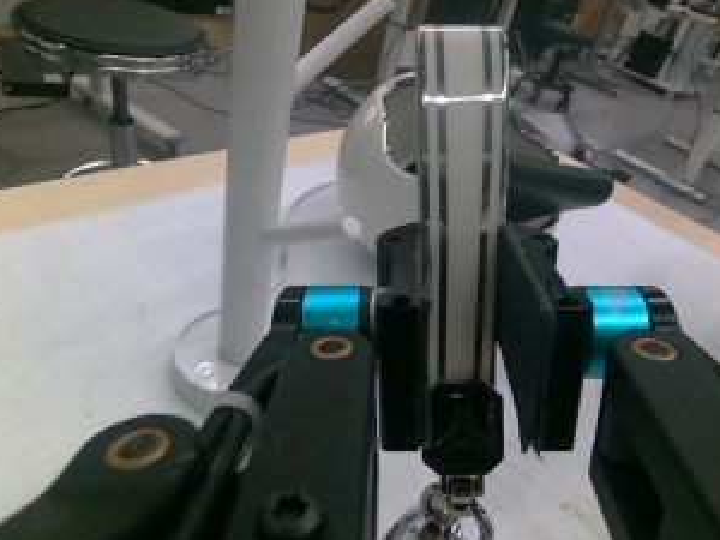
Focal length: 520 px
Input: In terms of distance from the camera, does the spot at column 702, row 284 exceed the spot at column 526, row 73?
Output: no
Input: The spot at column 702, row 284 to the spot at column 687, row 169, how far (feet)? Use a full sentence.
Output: Measured in 3D, the distance from the spot at column 702, row 284 to the spot at column 687, row 169 is 7.9 ft.
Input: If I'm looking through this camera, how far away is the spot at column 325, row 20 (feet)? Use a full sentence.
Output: Seen from the camera, the spot at column 325, row 20 lies at a depth of 7.7 ft.
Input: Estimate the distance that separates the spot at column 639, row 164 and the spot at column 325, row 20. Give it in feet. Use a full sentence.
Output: Measured in 3D, the distance from the spot at column 639, row 164 to the spot at column 325, row 20 is 5.5 ft.
